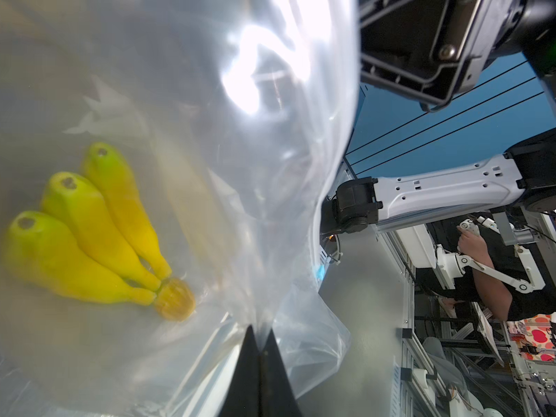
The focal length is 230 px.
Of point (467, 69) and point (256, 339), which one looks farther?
point (467, 69)

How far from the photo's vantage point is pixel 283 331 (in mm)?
386

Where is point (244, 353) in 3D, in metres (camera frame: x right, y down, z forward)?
(-0.011, 0.045, 0.077)

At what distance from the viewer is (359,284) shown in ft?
2.042

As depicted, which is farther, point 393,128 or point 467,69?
point 393,128

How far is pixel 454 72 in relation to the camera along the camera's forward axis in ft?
0.441

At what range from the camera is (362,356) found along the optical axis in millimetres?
541

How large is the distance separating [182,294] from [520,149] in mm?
521

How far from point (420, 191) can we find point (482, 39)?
12.38 inches

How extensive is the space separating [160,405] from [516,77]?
815 millimetres

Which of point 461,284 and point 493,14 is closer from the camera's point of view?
point 493,14

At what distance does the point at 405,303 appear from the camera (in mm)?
812

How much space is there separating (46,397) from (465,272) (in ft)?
5.044

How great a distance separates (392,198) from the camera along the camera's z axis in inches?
16.76

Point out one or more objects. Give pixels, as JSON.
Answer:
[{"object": "banana", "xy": [85, 245]}]

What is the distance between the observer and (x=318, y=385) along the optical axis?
0.416 m

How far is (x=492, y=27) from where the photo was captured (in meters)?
0.131

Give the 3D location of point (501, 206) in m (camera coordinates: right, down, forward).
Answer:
(0.359, -0.003, 0.406)
